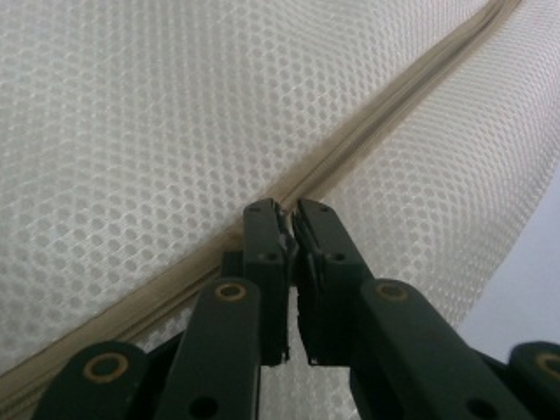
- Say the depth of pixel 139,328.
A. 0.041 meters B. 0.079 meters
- B
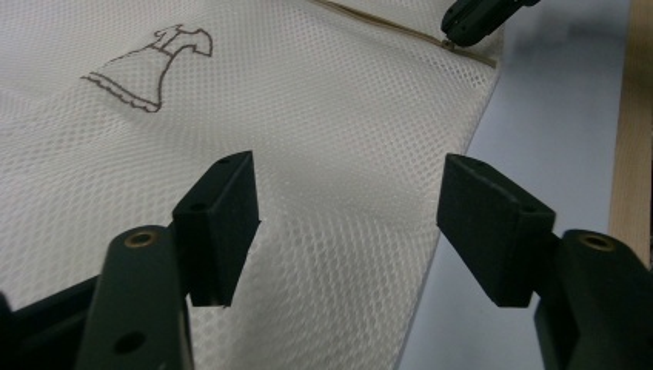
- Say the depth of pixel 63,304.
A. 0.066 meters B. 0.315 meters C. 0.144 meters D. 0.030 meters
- A
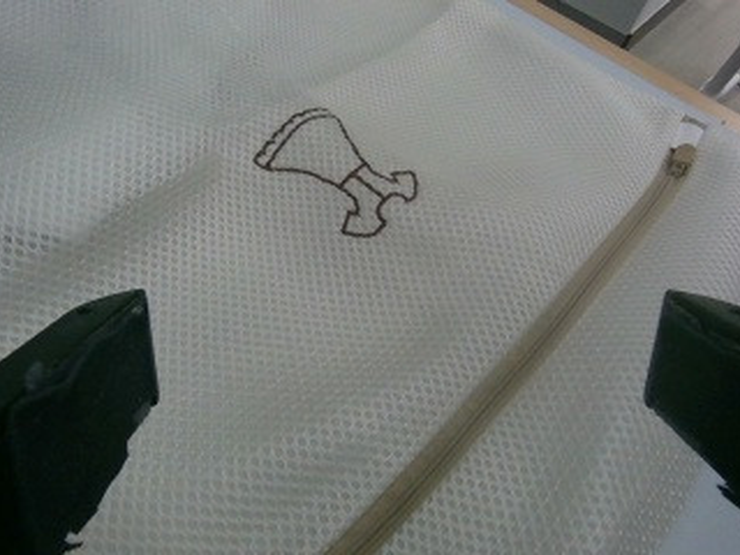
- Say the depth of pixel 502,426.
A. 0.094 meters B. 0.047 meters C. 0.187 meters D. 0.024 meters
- C
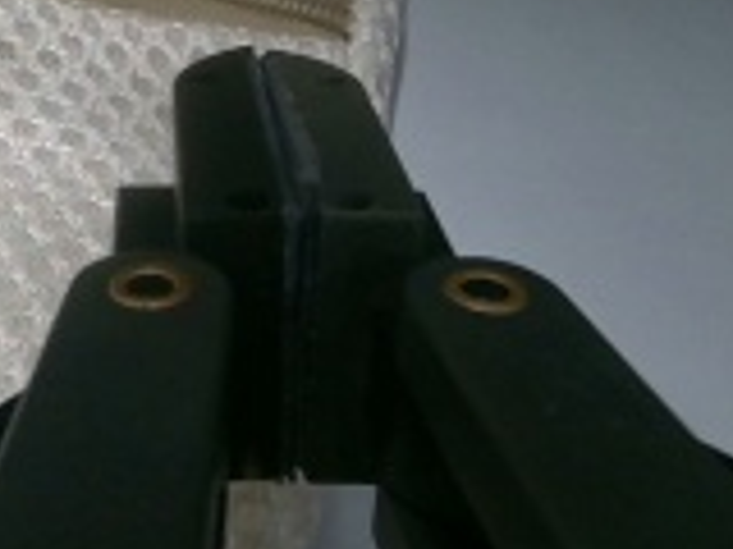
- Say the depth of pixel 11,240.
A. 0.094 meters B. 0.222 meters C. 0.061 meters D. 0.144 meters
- A
